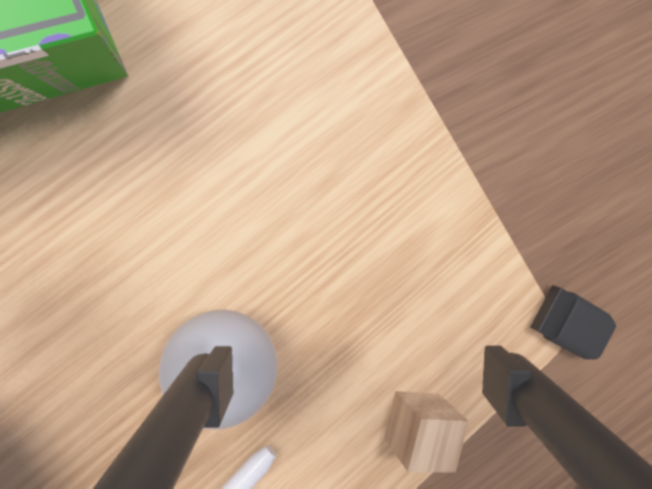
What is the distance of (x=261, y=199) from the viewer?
0.177 m

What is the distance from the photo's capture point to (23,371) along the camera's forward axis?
16.2 cm

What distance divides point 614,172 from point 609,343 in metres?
0.098

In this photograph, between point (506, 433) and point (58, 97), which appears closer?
point (58, 97)

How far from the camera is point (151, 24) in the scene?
0.510 feet

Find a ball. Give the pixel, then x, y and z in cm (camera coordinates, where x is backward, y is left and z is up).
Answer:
(246,358), at (-14.6, 2.7, -3.8)

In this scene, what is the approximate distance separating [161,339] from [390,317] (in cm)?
10.1

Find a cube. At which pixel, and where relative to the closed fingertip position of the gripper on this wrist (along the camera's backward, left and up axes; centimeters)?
[425,432], offset (-6.8, -3.5, -4.7)

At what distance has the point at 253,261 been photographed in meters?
0.181

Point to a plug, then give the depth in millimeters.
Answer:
(252, 470), 187 millimeters

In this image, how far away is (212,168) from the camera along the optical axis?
170 millimetres

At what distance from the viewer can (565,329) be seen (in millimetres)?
222

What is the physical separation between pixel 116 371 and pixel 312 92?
0.137 m

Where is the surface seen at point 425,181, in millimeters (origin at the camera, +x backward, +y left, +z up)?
(-198, -45, 29)

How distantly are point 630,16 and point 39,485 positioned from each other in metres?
0.340

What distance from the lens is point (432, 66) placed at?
0.190 m

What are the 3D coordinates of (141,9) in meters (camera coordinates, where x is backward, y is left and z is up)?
(-0.154, 0.066, 0.083)

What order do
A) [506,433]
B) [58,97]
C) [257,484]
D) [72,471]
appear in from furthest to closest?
[506,433]
[257,484]
[72,471]
[58,97]

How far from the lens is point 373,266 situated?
7.76 inches
